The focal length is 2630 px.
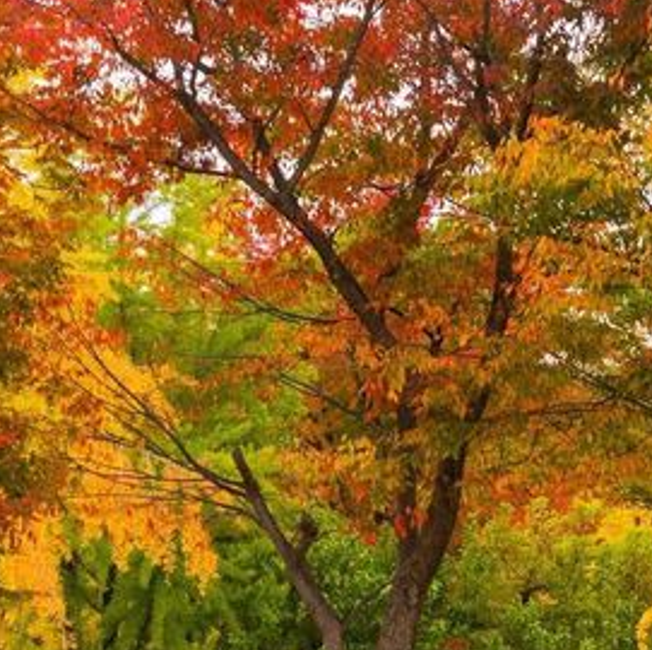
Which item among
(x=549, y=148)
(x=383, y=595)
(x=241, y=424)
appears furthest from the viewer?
(x=383, y=595)

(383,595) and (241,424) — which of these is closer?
(241,424)

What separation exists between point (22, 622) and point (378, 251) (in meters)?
21.1

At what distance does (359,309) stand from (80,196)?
306 cm

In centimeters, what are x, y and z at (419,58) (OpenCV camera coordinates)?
(79, -225, 2230)

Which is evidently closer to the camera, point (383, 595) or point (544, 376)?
point (544, 376)

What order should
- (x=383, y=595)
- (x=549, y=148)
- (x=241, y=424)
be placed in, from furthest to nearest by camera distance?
1. (x=383, y=595)
2. (x=241, y=424)
3. (x=549, y=148)

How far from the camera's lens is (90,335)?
25.4 metres

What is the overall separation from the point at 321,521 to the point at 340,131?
23912 mm

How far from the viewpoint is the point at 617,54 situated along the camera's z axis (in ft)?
73.2

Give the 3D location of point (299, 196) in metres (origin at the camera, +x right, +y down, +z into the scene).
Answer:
(-0.23, -1.12, 22.93)

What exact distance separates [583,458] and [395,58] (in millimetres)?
3872

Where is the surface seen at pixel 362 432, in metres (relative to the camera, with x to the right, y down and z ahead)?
(0.32, 0.95, 23.31)

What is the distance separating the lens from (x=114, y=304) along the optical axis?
3783 centimetres

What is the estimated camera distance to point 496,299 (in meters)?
22.4

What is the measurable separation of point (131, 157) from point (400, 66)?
2426 mm

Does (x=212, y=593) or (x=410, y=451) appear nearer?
(x=410, y=451)

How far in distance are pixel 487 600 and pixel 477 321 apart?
27607 millimetres

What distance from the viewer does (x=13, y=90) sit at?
23663 mm

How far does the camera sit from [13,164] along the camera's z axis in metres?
27.8

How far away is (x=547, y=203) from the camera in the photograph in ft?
68.9

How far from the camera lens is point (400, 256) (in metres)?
22.9

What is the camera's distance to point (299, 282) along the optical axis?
78.5 feet
